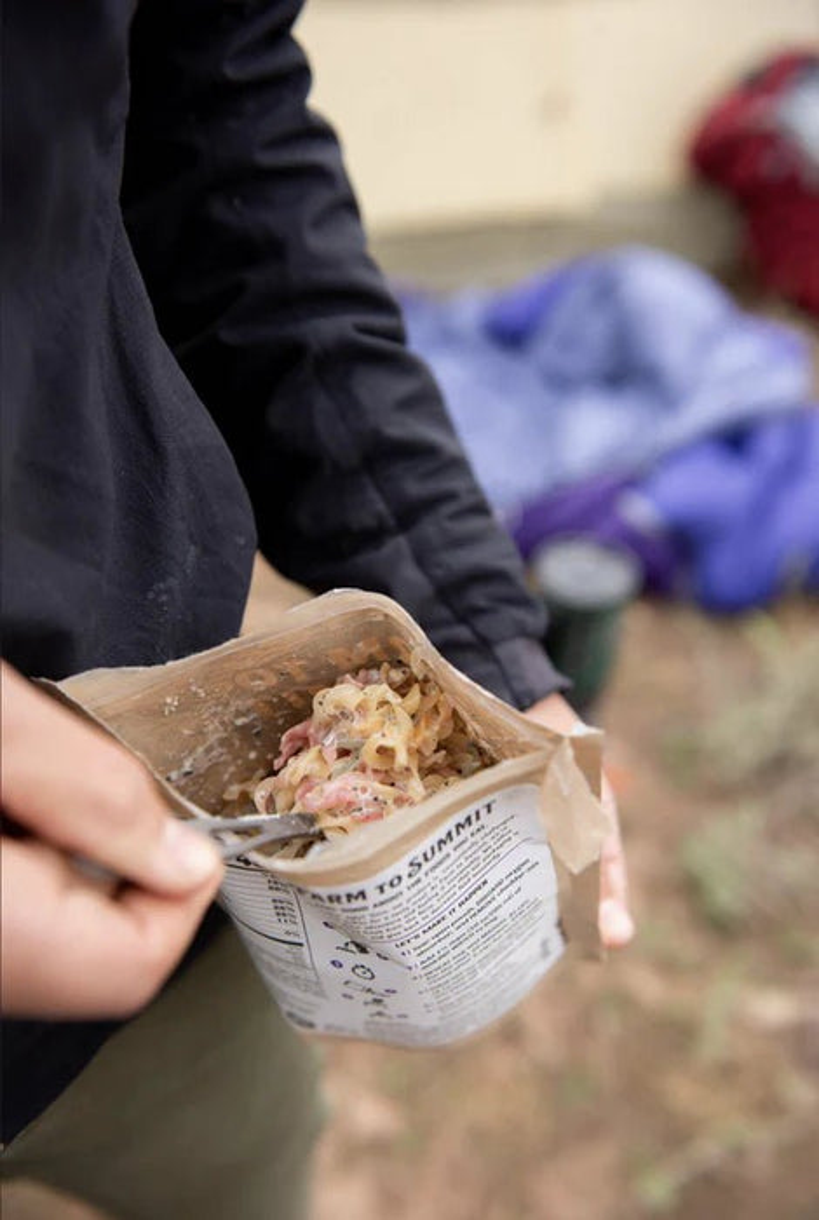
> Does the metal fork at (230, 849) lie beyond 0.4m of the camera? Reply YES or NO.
YES
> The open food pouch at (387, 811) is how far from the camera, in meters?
0.594m
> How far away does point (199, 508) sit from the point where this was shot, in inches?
24.6in
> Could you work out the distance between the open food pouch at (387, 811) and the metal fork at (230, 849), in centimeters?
6.0cm
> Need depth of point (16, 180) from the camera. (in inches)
20.1in
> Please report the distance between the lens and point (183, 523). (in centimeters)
61.9cm
